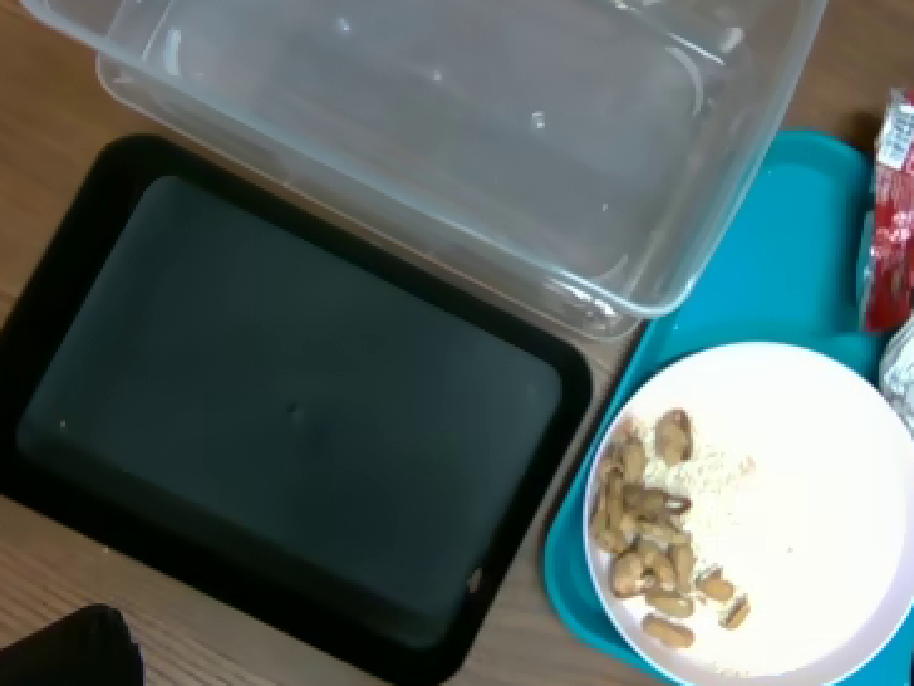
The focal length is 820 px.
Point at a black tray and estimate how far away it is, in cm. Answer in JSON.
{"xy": [254, 400], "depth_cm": 42.9}
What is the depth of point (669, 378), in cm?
42.9
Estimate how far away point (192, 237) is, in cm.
43.1
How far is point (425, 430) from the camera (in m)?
0.434
